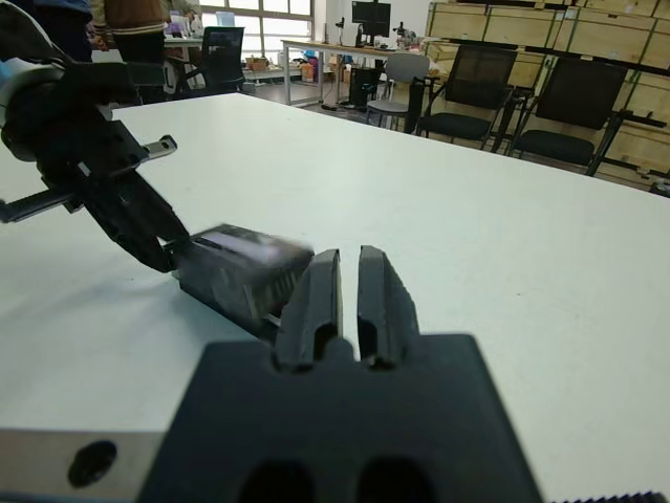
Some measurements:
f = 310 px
Point to a white table.
=> [503, 241]
Given 5 metres, is pixel [344, 39] nearer the camera than that?
=> yep
How far back from the lens is pixel [264, 27]? Round it.
=> 4.1 metres
